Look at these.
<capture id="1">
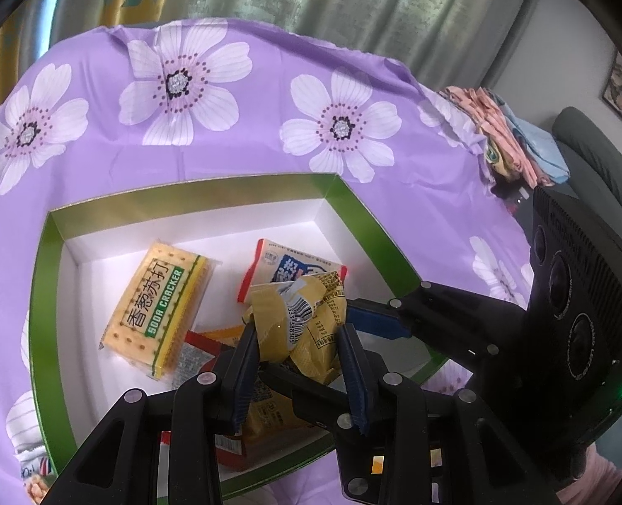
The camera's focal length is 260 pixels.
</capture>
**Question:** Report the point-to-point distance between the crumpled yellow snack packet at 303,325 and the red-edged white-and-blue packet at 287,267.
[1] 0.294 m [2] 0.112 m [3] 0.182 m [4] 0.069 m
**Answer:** [2]

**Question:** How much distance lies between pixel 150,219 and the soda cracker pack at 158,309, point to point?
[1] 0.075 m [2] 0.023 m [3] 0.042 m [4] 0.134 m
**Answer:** [1]

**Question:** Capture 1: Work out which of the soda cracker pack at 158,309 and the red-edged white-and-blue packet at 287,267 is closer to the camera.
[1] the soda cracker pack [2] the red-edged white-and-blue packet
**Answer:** [1]

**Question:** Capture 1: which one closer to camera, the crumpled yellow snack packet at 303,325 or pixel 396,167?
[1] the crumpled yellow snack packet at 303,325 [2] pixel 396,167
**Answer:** [1]

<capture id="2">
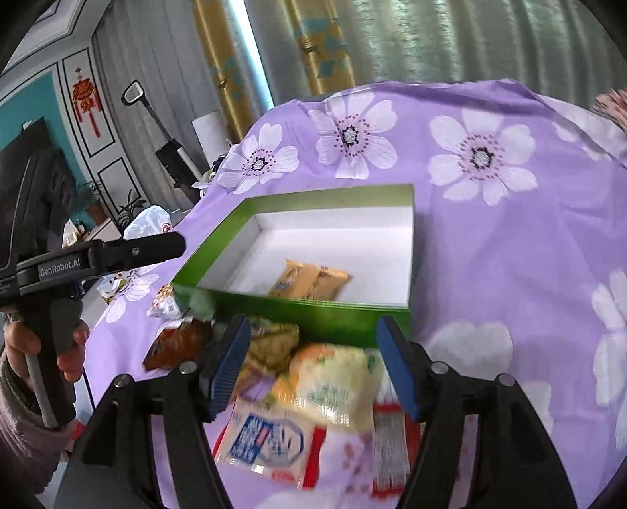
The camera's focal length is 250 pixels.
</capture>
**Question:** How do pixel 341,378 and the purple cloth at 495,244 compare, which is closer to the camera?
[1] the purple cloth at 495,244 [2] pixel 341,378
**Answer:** [2]

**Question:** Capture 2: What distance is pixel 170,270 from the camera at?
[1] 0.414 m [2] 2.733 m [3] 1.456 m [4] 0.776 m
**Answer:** [1]

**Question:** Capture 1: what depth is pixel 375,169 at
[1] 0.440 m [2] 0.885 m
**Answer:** [1]

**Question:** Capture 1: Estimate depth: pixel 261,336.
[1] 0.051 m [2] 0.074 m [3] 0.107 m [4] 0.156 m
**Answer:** [3]

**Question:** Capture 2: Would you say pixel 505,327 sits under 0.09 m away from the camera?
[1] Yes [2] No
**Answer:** [2]

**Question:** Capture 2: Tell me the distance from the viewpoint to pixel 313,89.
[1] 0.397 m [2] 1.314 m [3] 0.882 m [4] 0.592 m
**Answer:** [3]

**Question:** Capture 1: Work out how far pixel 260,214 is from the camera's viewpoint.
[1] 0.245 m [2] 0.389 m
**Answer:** [1]

